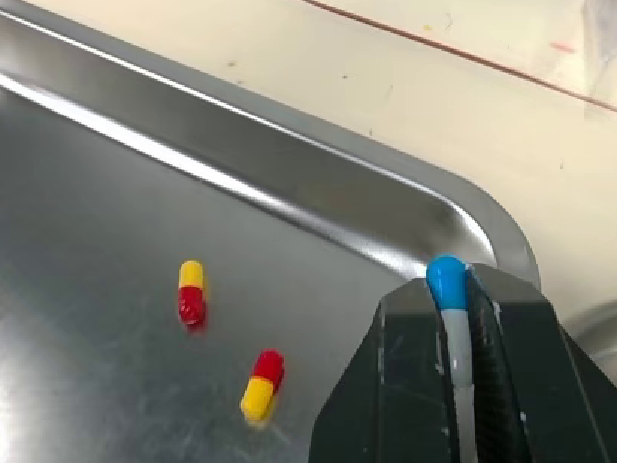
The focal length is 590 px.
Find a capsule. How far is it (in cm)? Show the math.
Location: (262, 390)
Endpoints: (249, 420), (277, 351)
Apparent size = sqrt((277 - 249)^2 + (420 - 351)^2) = 74 px
True size ≈ 2.1 cm
Distance = focal length * true size / apparent size = 590 * 2.1 / 74 = 16.7 cm
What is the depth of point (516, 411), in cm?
6.5
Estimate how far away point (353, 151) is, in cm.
19.6
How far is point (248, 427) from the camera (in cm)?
16.0
